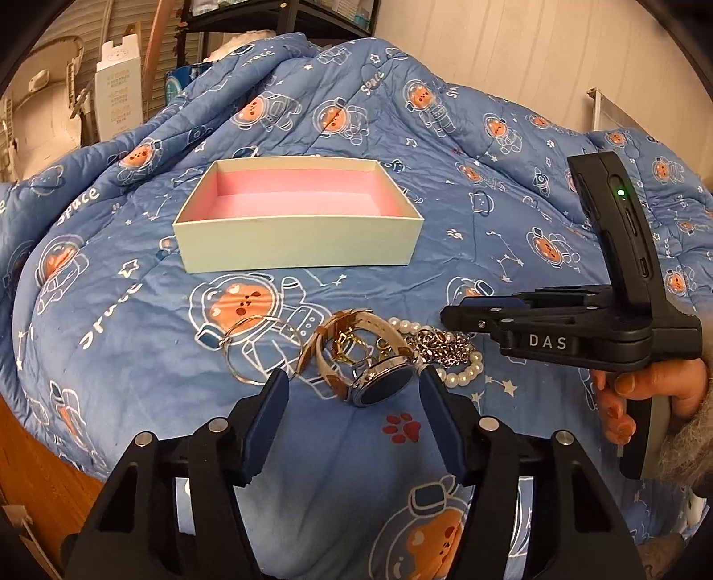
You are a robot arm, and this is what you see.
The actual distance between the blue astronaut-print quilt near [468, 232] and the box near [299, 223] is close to 0.230 m.
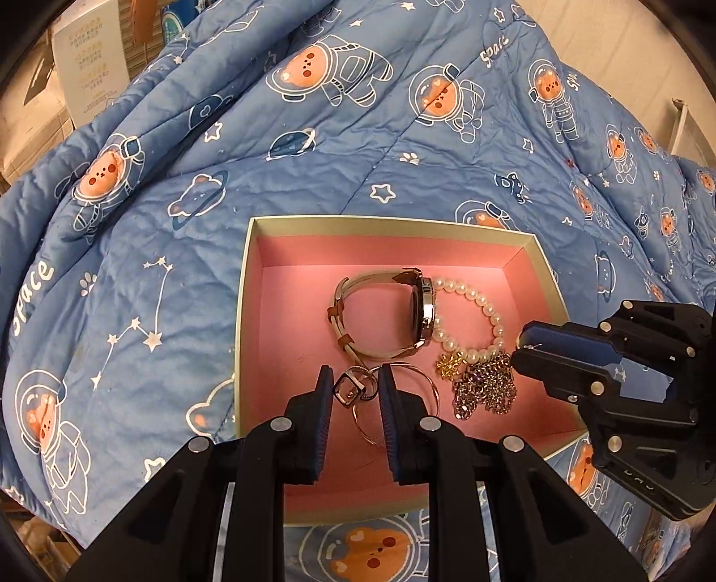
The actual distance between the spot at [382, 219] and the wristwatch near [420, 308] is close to 0.056 m.
